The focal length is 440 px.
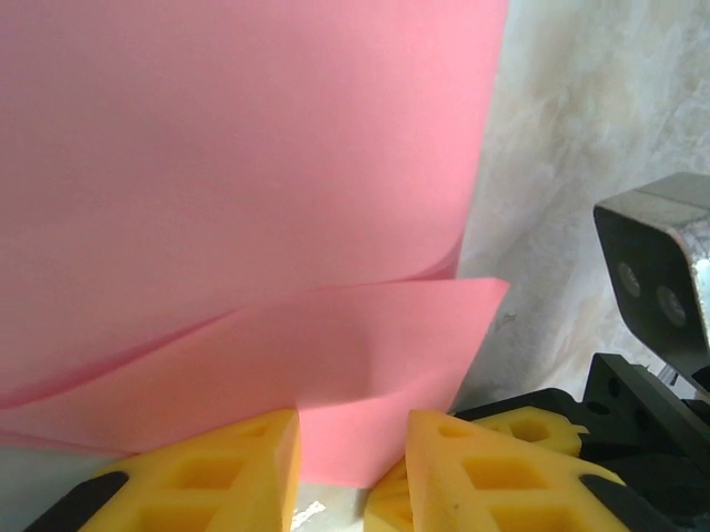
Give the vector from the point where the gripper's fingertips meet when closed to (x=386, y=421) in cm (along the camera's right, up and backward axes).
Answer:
(1.0, -0.7, -2.4)

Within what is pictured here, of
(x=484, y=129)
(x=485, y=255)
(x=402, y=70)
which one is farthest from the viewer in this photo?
(x=485, y=255)

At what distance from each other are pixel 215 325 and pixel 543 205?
11.3 cm

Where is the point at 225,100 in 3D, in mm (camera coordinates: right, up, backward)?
(-17, 24, -61)

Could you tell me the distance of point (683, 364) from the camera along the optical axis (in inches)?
3.99

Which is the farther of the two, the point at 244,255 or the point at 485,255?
the point at 485,255

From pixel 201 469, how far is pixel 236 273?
0.108 feet

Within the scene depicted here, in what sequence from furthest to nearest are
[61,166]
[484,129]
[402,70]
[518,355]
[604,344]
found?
[604,344]
[518,355]
[484,129]
[402,70]
[61,166]

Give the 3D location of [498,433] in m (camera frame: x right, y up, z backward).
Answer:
(0.027, -0.029, -0.077)

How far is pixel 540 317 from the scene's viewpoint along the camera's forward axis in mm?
172

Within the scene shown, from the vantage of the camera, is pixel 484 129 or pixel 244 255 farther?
pixel 484 129

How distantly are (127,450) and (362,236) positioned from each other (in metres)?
0.06

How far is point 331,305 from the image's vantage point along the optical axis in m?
0.09

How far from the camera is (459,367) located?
5.30 inches

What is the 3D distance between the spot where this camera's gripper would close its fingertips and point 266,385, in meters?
0.02

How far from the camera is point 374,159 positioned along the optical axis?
8.3cm

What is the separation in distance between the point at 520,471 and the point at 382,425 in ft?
0.17

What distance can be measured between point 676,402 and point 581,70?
0.10 meters

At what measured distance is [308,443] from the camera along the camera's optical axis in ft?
0.33

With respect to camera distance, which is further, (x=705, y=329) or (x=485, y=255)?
(x=485, y=255)

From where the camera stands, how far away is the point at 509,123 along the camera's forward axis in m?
0.11

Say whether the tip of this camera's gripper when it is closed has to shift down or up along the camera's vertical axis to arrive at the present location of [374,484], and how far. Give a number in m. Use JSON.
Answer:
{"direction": "down", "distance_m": 0.029}

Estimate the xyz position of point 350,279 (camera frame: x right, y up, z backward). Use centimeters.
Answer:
(0.0, -0.2, -9.0)

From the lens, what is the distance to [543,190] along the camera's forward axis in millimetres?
136

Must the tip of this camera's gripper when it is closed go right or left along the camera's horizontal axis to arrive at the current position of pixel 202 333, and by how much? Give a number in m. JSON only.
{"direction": "left", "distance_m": 0.024}

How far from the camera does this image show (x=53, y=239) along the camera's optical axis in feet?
0.17
